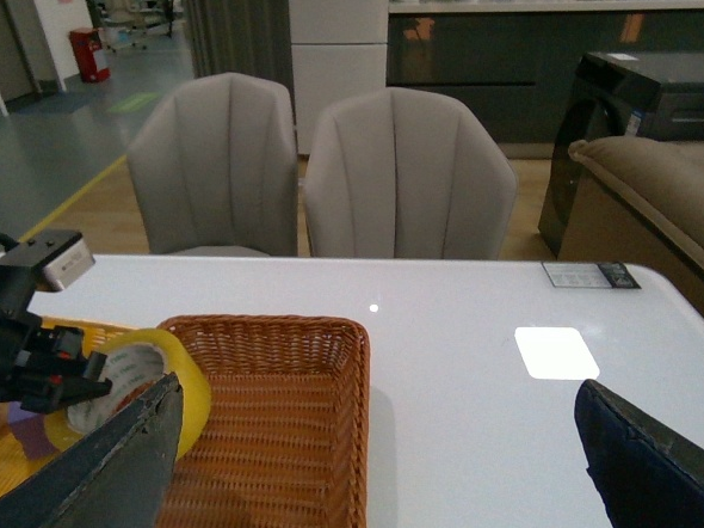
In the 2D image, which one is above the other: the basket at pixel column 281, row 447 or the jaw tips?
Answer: The jaw tips.
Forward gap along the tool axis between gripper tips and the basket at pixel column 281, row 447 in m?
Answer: 0.251 m.
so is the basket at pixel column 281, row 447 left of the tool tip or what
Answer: Yep.
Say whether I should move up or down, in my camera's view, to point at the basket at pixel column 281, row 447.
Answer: Down.
